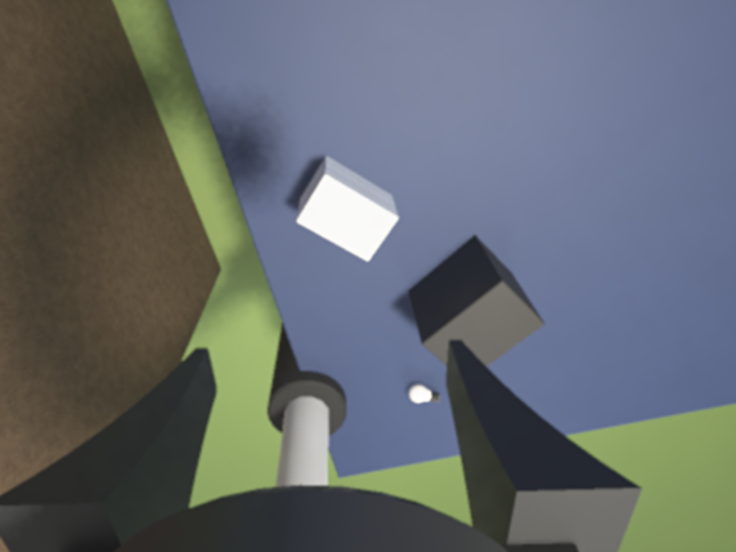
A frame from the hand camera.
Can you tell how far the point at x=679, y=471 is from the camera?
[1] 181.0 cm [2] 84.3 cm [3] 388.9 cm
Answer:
1
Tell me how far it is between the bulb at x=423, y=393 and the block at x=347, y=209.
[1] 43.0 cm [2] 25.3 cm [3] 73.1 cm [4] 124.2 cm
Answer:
2
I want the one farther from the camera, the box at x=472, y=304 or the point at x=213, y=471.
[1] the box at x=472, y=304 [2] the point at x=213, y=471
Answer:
2
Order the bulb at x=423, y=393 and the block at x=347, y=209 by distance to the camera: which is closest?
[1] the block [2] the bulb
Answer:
1
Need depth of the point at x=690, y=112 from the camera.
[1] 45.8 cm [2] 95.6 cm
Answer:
1
